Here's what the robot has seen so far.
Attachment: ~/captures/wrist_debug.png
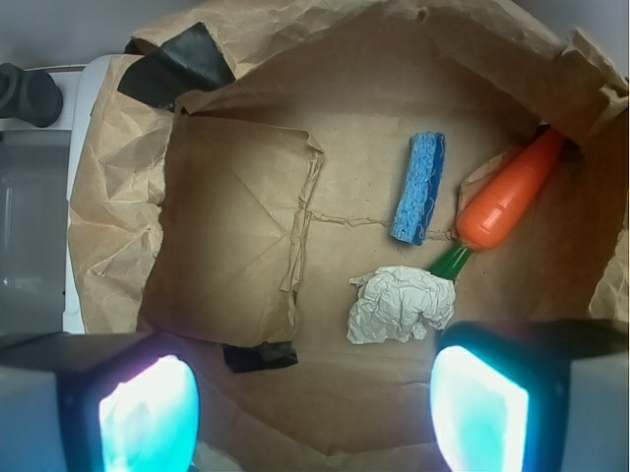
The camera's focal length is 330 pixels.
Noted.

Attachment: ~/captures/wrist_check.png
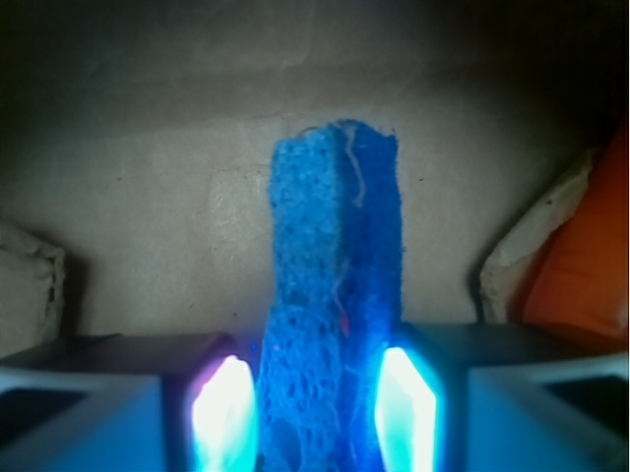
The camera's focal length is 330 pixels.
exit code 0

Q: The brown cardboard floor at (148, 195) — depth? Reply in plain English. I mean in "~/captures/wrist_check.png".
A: Depth: 7.9 centimetres.
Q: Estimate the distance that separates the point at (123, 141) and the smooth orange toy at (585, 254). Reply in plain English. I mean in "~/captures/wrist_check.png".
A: My estimate is 10.7 centimetres.
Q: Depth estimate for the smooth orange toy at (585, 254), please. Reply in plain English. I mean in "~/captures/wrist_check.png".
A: 6.1 centimetres, roughly.
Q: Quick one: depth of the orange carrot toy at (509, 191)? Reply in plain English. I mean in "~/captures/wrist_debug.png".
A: The orange carrot toy at (509, 191) sits about 18.7 centimetres away.
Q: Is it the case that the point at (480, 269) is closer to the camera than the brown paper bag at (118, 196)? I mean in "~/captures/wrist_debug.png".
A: no
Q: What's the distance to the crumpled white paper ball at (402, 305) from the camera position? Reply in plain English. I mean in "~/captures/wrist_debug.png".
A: Roughly 18.0 centimetres from the viewpoint.
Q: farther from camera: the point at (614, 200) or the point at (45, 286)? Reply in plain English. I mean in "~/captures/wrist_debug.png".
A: The point at (45, 286) sits farther back.
